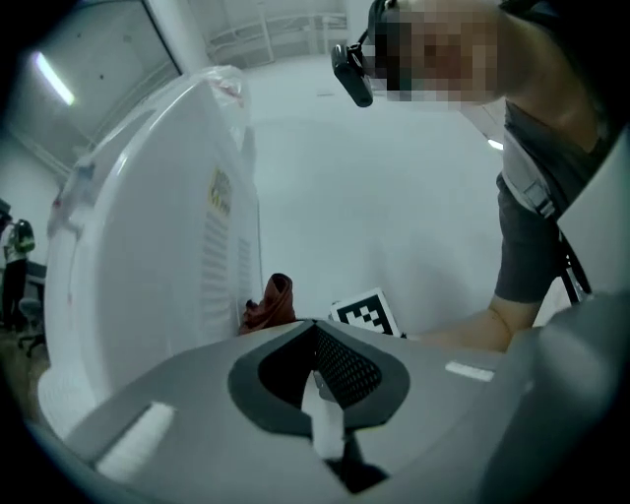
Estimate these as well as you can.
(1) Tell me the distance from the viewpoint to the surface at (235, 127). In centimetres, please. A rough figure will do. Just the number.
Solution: 30
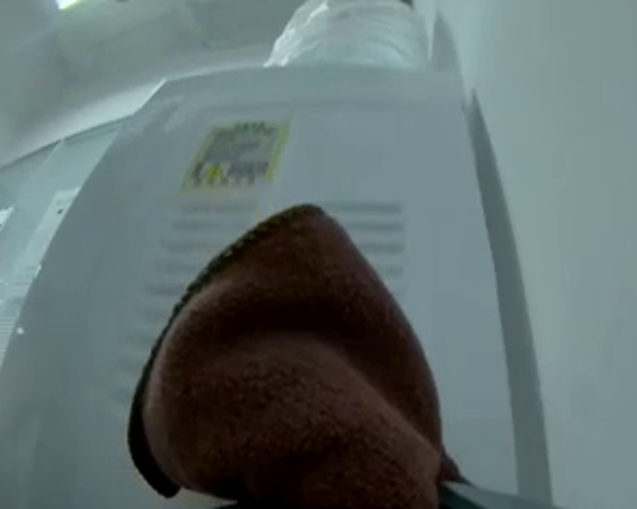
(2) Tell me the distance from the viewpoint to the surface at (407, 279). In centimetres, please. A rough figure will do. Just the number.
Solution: 14
